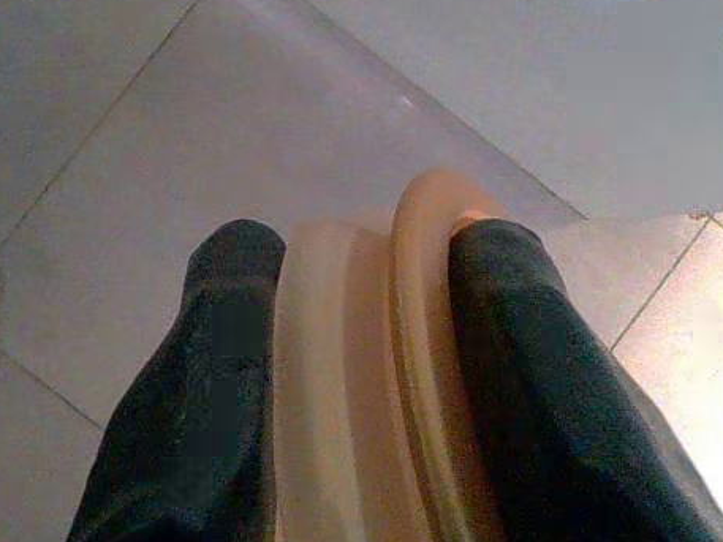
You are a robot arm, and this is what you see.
1. From where this photo was taken, how far away is the surface at (x=590, y=169)?
61.6 cm
2. closest to cam between the surface at (x=8, y=357) and the round yellow-lidded container at (x=359, y=436)?
The round yellow-lidded container at (x=359, y=436)
3. Is the surface at (x=453, y=220) nearer the camera than the surface at (x=136, y=392), or is it the reverse?
The surface at (x=136, y=392)
4. Is the distance from the camera to the surface at (x=301, y=350) smaller than the distance from the camera to the surface at (x=86, y=2)?
Yes
5. Need depth of the surface at (x=537, y=158) from the camera.
66.6 cm
